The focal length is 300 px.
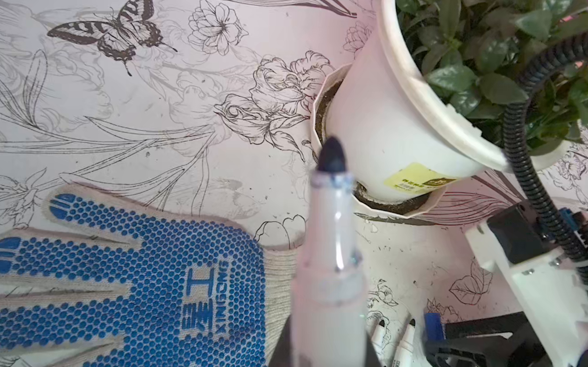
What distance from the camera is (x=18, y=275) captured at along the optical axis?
20.3cm

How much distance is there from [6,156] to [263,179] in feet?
0.568

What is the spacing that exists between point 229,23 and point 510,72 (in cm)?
26.4

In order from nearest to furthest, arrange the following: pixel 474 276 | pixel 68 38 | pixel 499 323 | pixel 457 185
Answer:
pixel 499 323 < pixel 68 38 < pixel 474 276 < pixel 457 185

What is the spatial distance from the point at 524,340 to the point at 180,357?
0.220 m

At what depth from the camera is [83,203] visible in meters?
0.222

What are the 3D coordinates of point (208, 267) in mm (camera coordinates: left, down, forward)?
(60, 55, 228)

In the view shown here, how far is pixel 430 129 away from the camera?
0.564 ft

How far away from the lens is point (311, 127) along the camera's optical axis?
293 mm

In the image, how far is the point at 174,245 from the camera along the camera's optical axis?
0.747 ft

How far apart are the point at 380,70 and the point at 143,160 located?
0.188 metres

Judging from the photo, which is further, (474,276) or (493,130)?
(474,276)

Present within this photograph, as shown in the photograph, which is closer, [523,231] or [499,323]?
[523,231]

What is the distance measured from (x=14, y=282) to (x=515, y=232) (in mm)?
310

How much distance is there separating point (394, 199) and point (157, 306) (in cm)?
20.5

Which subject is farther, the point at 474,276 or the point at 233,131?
the point at 474,276

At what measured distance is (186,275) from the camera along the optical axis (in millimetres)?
225

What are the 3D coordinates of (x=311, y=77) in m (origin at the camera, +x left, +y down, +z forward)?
(-0.019, -0.108, 0.319)

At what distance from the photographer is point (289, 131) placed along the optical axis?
29.1 cm

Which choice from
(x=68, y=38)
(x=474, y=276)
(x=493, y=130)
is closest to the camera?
(x=493, y=130)

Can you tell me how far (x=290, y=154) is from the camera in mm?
283

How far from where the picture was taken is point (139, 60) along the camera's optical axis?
269 mm

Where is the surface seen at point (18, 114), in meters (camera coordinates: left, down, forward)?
(0.194, -0.047, 0.232)
